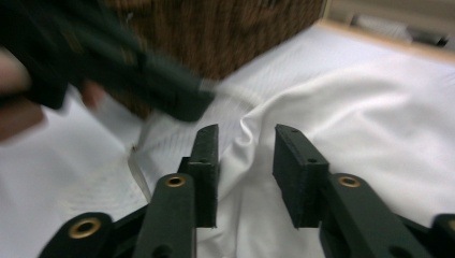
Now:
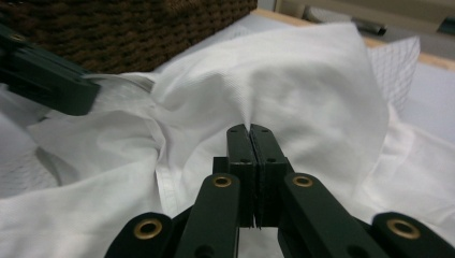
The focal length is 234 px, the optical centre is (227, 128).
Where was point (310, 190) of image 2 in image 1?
on the gripper
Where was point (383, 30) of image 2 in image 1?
[444, 41]
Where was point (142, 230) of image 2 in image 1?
on the gripper
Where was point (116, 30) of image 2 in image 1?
[199, 41]
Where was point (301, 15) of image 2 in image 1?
[348, 24]
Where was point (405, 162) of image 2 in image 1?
out of view
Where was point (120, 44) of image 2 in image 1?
[200, 54]
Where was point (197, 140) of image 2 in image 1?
hidden
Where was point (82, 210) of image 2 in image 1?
hidden
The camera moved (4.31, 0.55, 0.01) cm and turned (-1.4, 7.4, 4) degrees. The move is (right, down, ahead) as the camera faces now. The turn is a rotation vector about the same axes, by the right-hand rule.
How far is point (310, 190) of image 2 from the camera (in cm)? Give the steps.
In image 1: it moves with the camera, so can't triangulate
Estimated depth ≈ 6.6 cm
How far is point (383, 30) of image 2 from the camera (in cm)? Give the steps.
In image 1: (444, 41)
Lens distortion: small
Corrected for the turn = (444, 41) rotated by (1.4, -7.4, -4) degrees = (389, 31)
Disparity in x = 389 - 383 = 6 px, too small to triangulate
Estimated depth ≈ 171.5 cm
